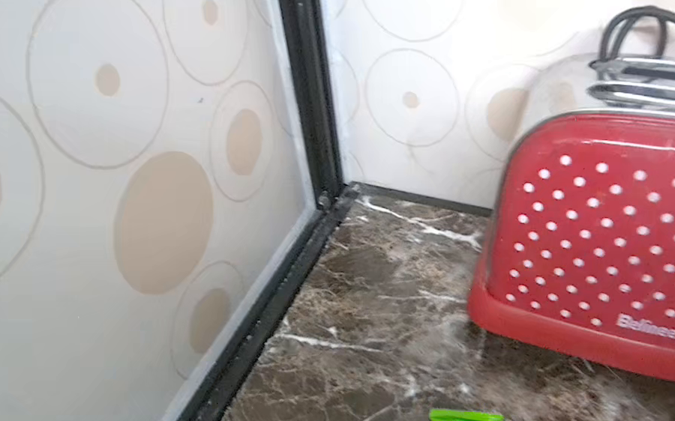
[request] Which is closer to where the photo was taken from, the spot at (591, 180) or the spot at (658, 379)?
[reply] The spot at (591, 180).
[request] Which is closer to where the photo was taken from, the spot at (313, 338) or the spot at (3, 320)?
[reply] The spot at (3, 320).
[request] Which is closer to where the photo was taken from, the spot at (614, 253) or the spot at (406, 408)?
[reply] The spot at (614, 253).
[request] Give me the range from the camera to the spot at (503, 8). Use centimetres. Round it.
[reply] 44 cm.
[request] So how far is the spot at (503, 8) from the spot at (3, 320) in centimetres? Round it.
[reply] 42 cm.
